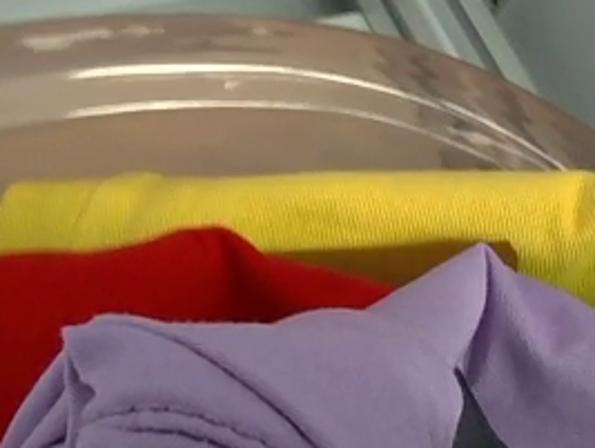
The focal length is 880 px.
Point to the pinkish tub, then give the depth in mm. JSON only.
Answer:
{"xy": [161, 70], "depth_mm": 260}

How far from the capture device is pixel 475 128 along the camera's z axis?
275 millimetres

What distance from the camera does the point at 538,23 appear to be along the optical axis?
0.502 m

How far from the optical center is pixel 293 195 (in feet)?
0.637

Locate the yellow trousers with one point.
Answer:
(449,224)

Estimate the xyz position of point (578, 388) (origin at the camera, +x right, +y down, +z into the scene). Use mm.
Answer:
(51, 30, 152)

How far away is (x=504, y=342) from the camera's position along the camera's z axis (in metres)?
0.156

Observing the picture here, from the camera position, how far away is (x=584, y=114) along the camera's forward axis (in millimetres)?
489

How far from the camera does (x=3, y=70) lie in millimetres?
245

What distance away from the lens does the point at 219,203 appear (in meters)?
0.194

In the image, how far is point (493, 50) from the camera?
0.400 metres
